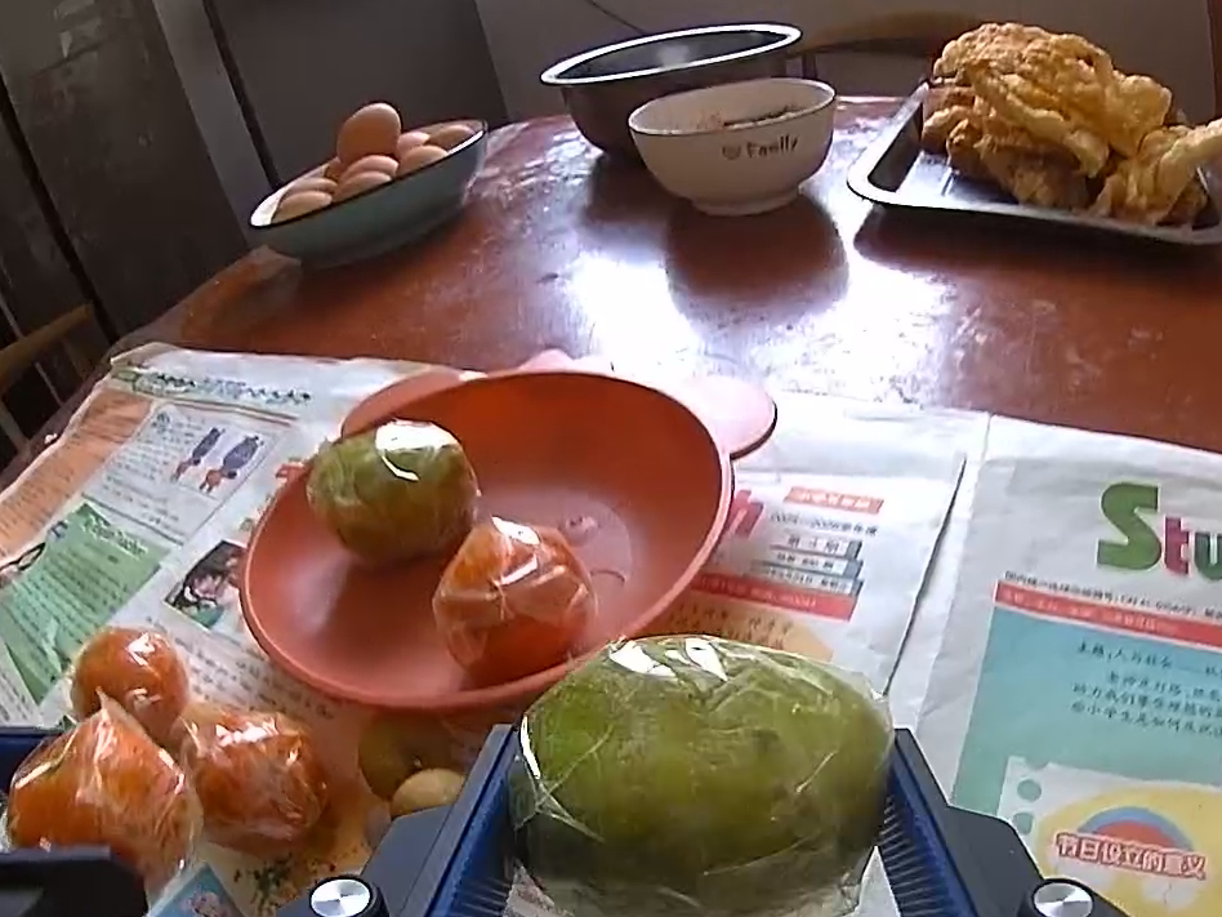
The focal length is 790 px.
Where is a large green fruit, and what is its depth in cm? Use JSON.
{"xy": [698, 786], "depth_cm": 9.3}
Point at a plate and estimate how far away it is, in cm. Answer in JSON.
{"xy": [877, 174], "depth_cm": 39.1}
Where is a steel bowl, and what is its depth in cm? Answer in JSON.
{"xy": [612, 81], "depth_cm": 43.7}
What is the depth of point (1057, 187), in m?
0.34
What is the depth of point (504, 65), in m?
1.16
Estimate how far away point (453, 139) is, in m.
0.49
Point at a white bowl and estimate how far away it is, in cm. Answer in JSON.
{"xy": [741, 146], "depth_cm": 35.5}
